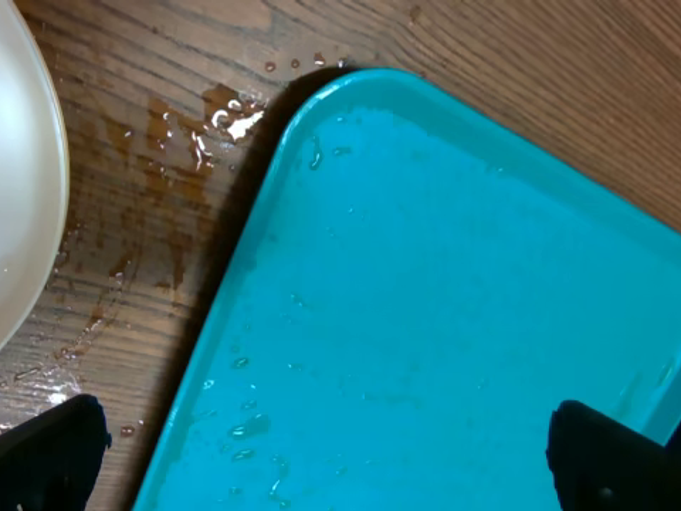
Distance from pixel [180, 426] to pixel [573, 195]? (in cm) 25.0 centimetres.
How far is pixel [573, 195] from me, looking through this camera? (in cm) 27.2 centimetres.
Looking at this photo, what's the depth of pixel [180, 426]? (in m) 0.220 metres.
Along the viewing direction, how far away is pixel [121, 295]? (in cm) 19.3 centimetres.
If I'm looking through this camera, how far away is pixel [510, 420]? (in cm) 32.5 centimetres.
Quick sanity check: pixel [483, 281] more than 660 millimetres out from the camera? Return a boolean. False
